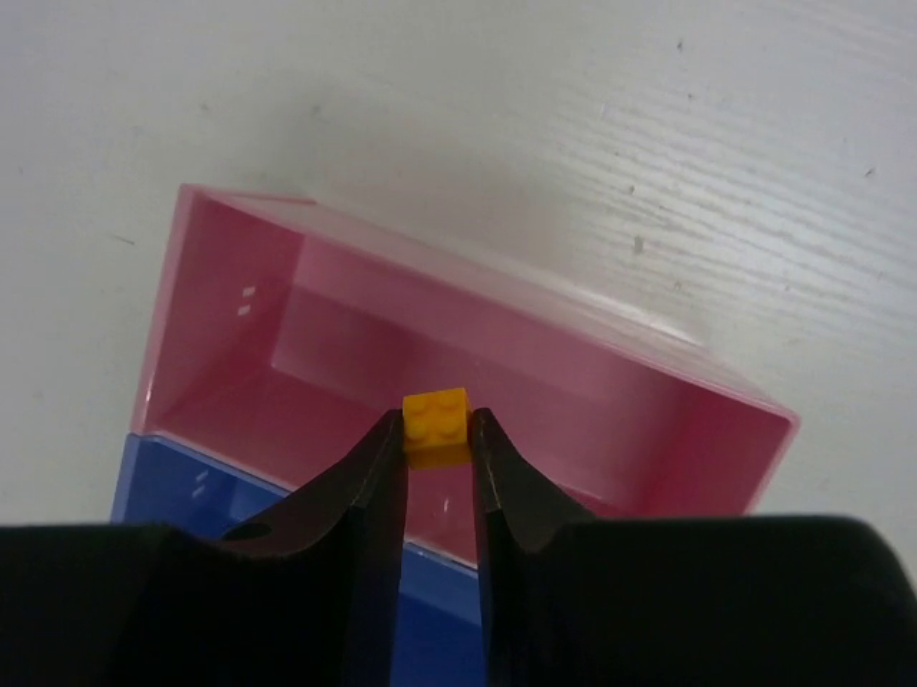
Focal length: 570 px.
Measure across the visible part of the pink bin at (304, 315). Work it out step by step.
True size ~ 16.5 cm
Opposite edges: (159, 293), (746, 508)
Size in pixels = sqrt((746 - 159)**2 + (508 - 293)**2) = 625 px
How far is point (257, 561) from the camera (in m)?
0.047
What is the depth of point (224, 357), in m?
0.192
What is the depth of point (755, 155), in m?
0.190
